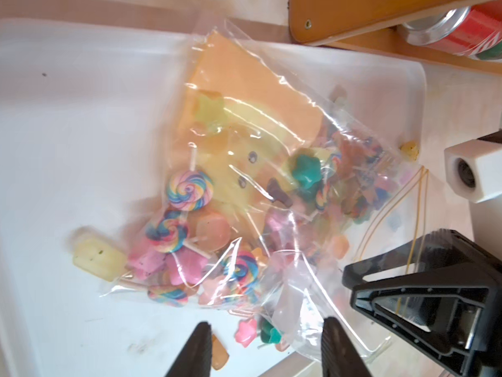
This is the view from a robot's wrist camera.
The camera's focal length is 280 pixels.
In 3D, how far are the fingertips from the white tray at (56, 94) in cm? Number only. 13.7
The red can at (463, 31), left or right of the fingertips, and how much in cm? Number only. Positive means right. +16.0
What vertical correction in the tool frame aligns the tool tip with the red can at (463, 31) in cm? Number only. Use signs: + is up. +8.4
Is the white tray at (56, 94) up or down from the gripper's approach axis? up
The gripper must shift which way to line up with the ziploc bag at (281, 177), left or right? right
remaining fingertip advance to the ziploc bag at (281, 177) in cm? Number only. 11.5
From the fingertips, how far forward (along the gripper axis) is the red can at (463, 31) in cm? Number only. 18.1
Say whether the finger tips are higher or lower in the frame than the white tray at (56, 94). lower
